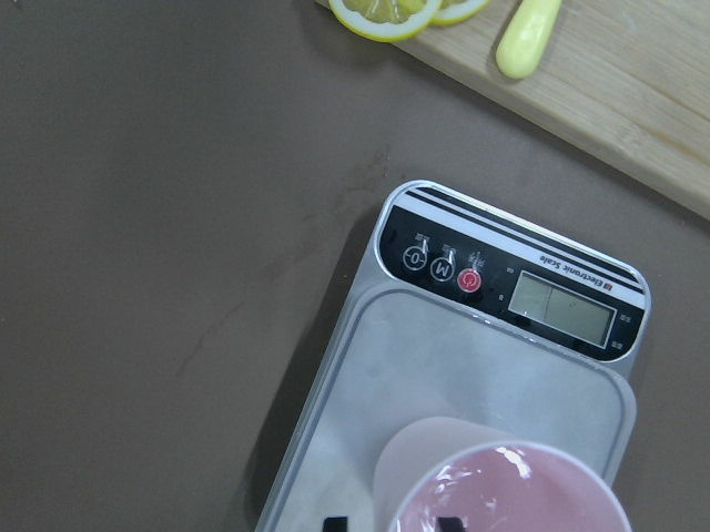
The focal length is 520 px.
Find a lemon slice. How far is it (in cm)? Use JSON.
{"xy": [385, 21], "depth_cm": 25.0}
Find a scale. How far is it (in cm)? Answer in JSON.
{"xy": [482, 318], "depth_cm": 23.6}
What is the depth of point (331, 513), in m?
0.221
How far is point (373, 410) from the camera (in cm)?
22.5
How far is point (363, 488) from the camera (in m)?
0.223
